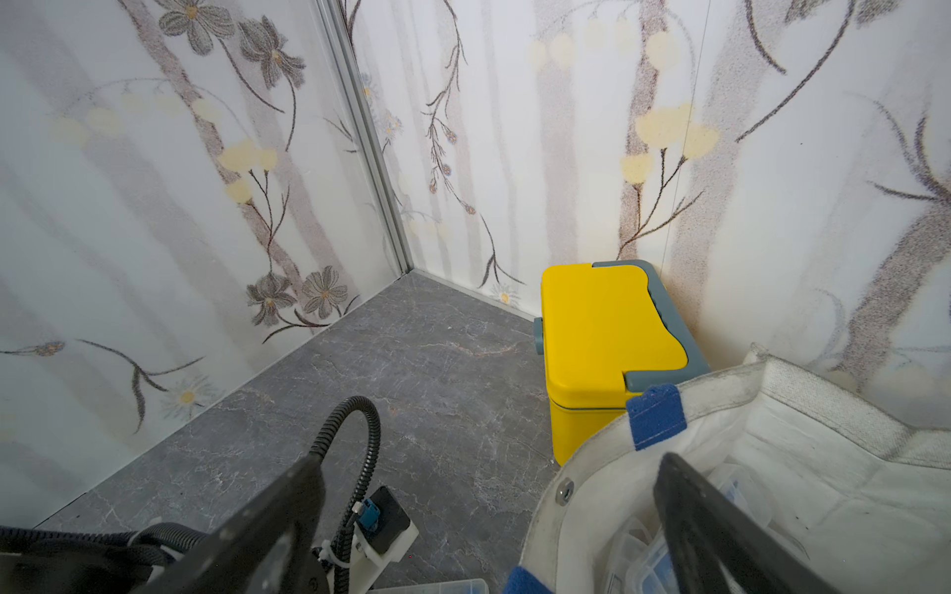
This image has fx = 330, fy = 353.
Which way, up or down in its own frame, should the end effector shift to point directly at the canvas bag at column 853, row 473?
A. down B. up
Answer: A
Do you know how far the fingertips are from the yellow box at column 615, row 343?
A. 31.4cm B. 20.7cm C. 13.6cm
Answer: A
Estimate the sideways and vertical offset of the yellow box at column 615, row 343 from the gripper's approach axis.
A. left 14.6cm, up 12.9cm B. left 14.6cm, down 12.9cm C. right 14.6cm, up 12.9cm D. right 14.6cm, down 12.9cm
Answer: D
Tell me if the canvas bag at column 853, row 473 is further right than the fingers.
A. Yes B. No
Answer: A
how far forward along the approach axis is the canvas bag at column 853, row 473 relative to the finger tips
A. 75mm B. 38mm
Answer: A
